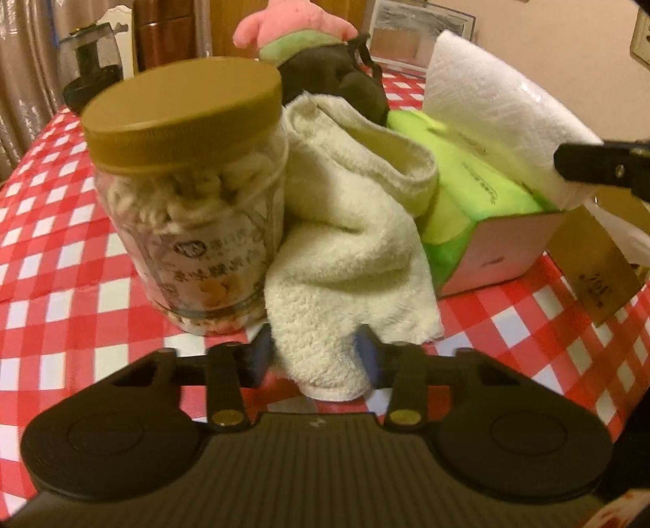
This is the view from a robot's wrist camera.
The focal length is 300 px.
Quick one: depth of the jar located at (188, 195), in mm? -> Approximately 104 mm.
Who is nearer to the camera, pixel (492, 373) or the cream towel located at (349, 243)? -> Pixel (492, 373), I think.
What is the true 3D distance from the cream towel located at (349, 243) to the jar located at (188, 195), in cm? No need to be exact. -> The distance is about 8 cm.
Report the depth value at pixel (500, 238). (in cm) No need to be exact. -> Roughly 15 cm.
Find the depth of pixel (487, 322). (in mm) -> Maybe 183 mm.
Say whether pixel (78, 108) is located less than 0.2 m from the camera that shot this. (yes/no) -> no
